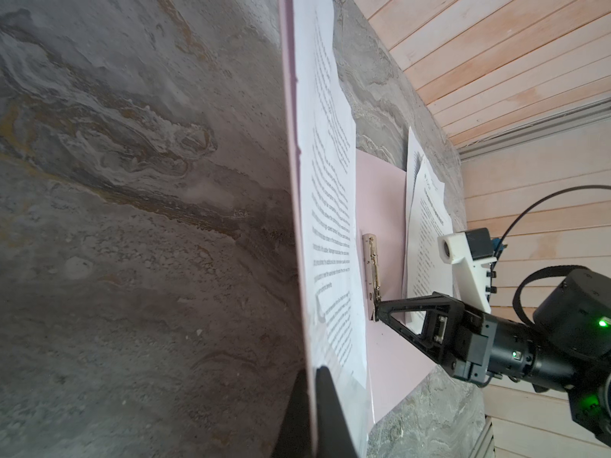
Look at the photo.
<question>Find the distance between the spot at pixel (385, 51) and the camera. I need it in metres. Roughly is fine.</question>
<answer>0.45</answer>
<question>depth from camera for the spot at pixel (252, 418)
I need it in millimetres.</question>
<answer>180</answer>
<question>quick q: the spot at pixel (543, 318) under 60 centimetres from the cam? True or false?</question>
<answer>True</answer>
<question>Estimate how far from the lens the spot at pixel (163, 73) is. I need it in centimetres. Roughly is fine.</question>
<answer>17</answer>
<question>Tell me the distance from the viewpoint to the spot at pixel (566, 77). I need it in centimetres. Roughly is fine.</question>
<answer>56</answer>
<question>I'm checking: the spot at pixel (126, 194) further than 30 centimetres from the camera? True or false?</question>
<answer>False</answer>
